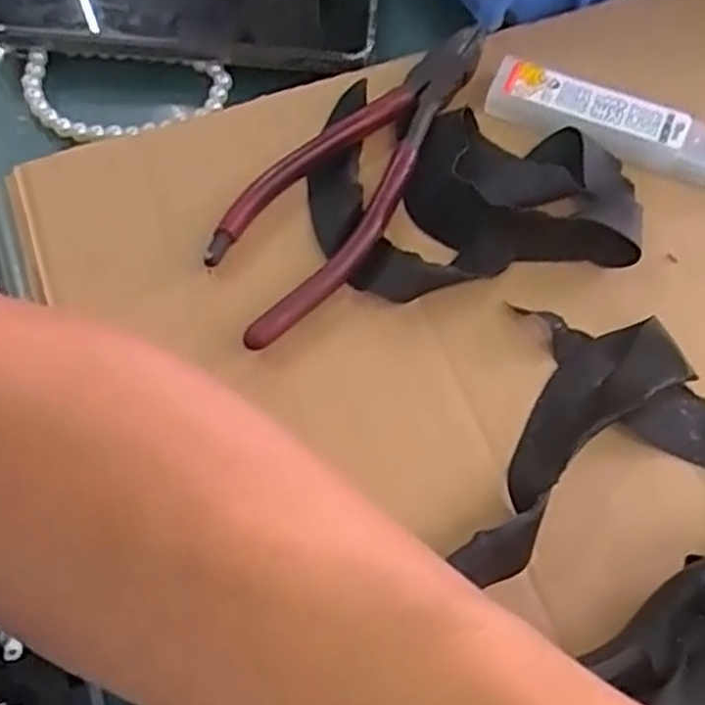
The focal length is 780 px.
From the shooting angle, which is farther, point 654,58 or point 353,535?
point 654,58

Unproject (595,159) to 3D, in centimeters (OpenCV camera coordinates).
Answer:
(9.6, -7.6, 31.1)

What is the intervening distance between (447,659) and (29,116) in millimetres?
298

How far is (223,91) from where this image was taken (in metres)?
0.349

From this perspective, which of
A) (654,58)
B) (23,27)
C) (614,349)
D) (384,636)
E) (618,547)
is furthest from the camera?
(654,58)

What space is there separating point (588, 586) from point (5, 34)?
12.62 inches

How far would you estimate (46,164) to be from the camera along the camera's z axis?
0.324 meters

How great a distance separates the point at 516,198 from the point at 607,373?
0.249 ft

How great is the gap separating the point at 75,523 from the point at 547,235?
20.4cm

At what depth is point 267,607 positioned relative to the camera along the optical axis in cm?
14.9

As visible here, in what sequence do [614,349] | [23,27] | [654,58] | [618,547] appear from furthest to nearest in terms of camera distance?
1. [654,58]
2. [23,27]
3. [614,349]
4. [618,547]

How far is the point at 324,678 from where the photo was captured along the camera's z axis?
14.8 cm

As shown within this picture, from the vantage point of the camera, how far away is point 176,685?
16.2 centimetres

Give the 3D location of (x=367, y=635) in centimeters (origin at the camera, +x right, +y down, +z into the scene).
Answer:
(0.3, 5.4, 14.5)

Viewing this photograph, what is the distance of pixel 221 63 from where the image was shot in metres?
0.347

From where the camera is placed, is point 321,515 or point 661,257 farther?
point 661,257

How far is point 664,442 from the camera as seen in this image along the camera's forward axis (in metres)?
0.264

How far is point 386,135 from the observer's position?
1.076 ft

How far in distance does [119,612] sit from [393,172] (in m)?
0.206

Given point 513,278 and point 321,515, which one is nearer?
point 321,515

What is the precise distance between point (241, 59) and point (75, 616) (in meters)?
0.260

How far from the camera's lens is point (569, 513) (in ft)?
0.838

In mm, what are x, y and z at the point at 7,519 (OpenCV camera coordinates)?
(-69, 33, 157)
